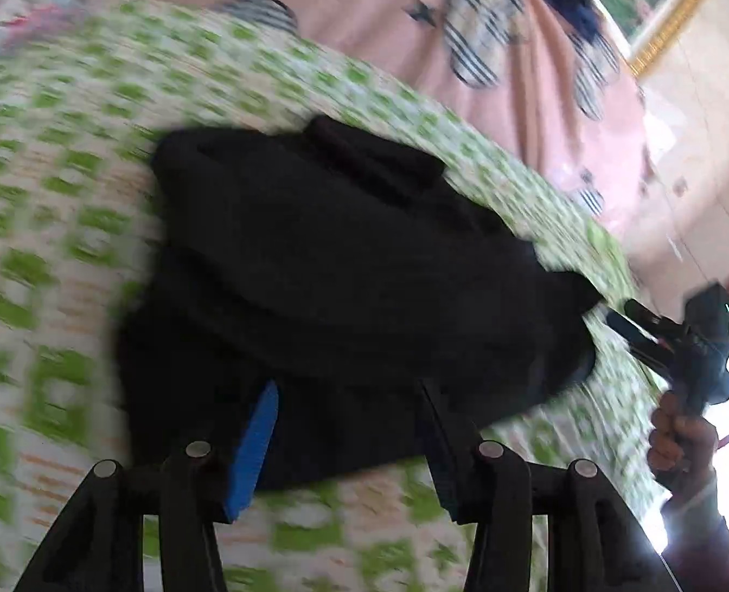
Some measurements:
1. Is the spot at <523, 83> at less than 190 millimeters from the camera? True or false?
false
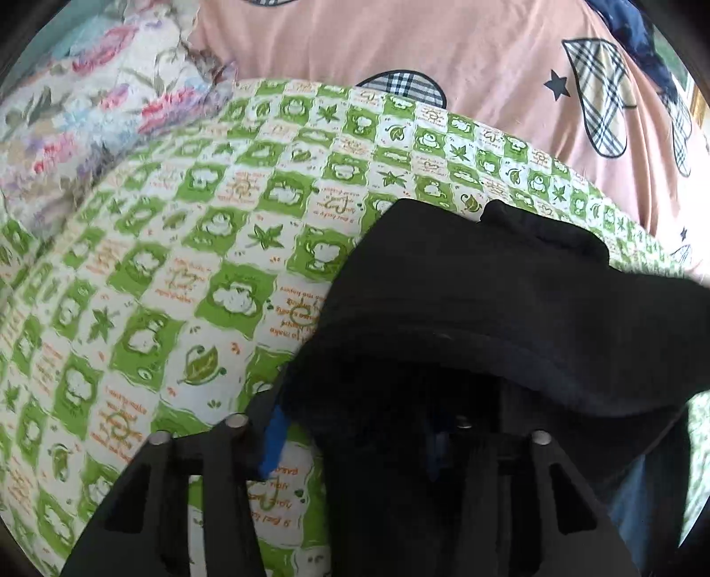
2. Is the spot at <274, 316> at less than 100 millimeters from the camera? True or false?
false
